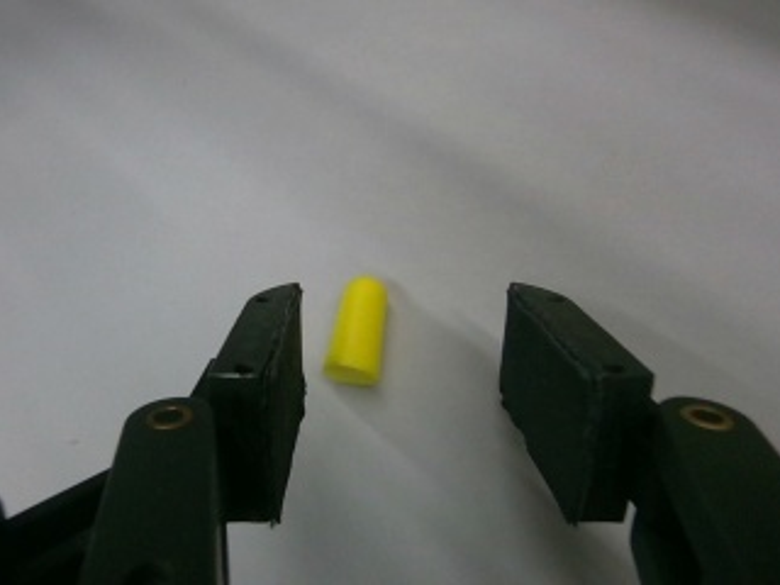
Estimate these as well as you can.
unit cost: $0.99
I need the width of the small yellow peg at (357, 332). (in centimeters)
1.1 centimetres.
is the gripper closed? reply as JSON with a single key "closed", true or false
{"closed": false}
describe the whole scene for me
Two dark gripper fingers reach in from the bottom left and bottom right, open and facing each other. A small yellow cylinder with a rounded end lies between them, nearer the left finger. The surface underneath is plain pale grey or white with soft shadows.
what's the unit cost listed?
The unit cost is $0.99.
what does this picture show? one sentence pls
An open black gripper over a pale surface, with a little yellow rounded cylinder between its jaws.
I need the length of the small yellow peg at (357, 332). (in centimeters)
2.5 centimetres.
